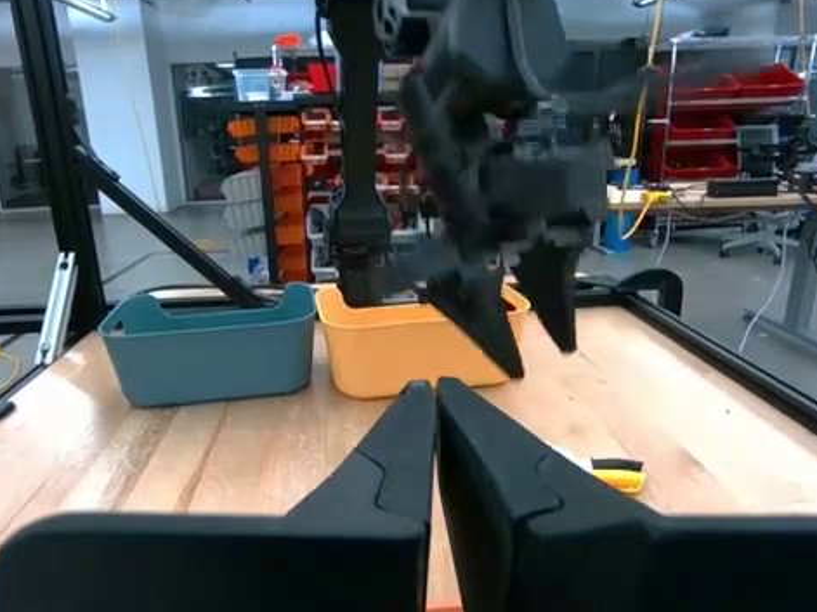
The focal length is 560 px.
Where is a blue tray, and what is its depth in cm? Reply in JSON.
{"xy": [195, 356], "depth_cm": 51.6}
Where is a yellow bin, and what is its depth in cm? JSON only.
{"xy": [396, 344], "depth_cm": 54.2}
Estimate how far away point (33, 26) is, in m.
0.62
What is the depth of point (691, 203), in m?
2.30
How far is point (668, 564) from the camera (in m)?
0.04
